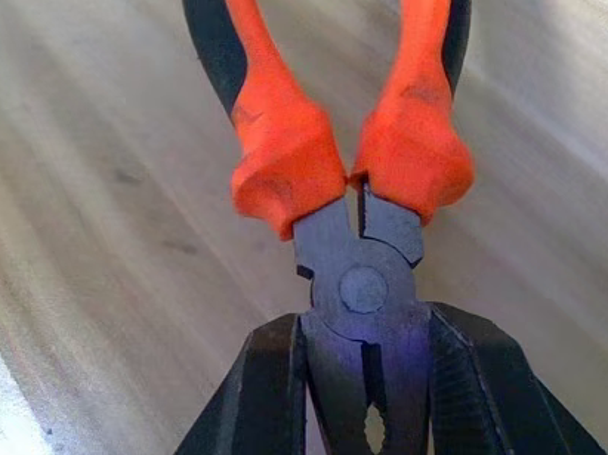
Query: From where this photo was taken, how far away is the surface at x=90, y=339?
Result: 131 millimeters
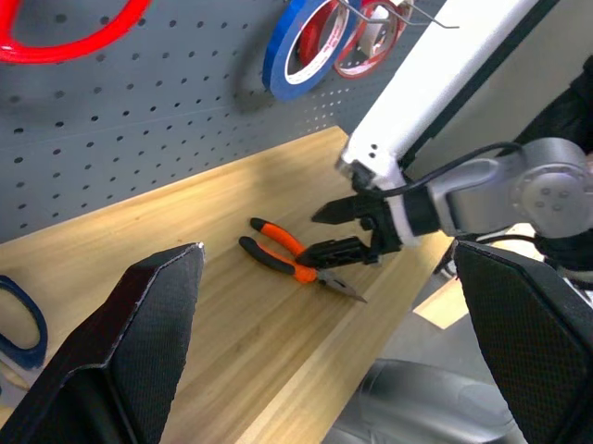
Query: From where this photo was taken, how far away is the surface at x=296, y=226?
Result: 459 millimeters
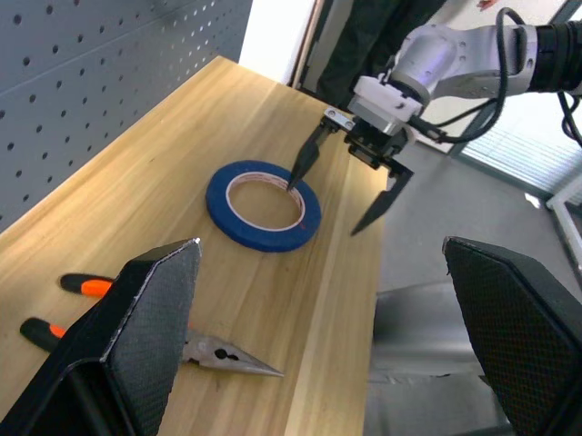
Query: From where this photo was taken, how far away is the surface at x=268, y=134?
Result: 451 millimeters
